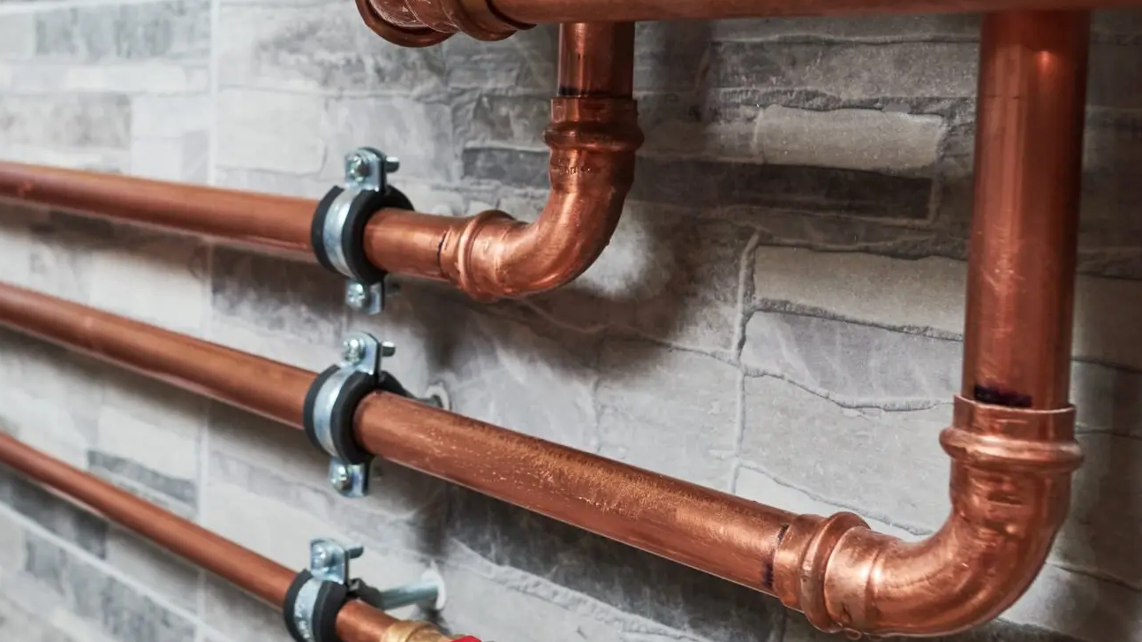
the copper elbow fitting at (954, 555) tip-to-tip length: 7.5 centimetres
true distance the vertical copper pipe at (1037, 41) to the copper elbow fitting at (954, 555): 12.1 centimetres
